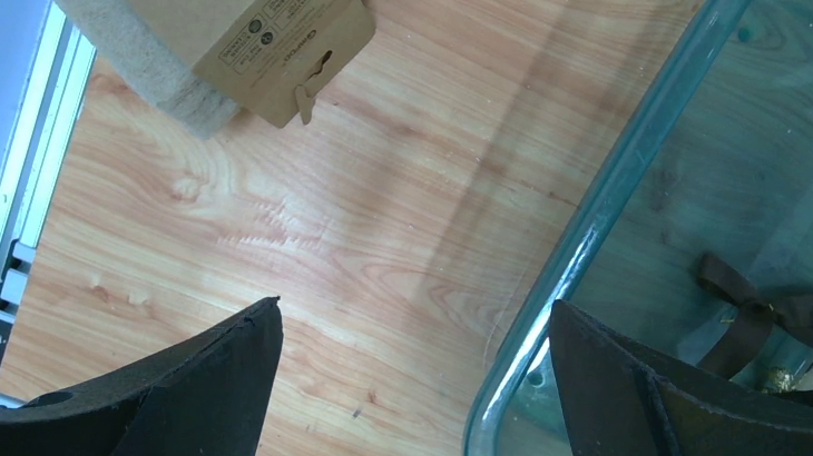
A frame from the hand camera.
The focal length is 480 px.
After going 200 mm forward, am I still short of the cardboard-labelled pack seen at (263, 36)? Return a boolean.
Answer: false
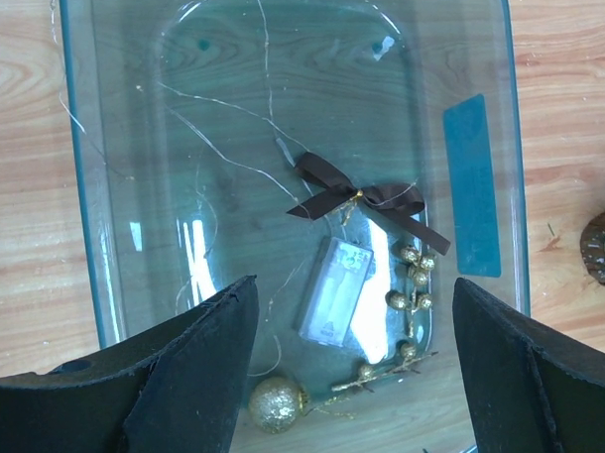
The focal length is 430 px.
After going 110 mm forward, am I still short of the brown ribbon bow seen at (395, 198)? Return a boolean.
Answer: true
